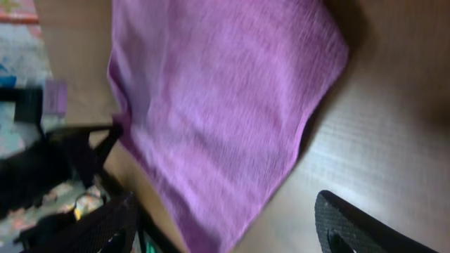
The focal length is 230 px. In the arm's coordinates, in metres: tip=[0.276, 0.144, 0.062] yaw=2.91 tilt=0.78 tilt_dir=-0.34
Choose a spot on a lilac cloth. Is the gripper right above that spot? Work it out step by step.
Lilac cloth: at (227, 66)
Spot straight below the gripper: (307, 151)
Gap right in the picture ≈ -0.072 m
Gap up in the picture ≈ 0.048 m
Picture right, in the arm's axes = (cos(yaw), sin(yaw)) = (cos(2.91), sin(2.91)) = (-0.973, 0.230)
Picture up, in the arm's axes = (-sin(yaw), cos(yaw)) = (-0.230, -0.973)
Move = gap right × picture right + gap up × picture up = -0.072 × (-0.973, 0.230) + 0.048 × (-0.230, -0.973) = (0.059, -0.063) m
New position = tip + move = (0.276, 0.144) + (0.059, -0.063) = (0.335, 0.081) m
Distance to move = √(0.059² + (-0.063)²) = 0.086 m
Lined up (within 0.02 m)? 0.086 ≥ 0.02, so no
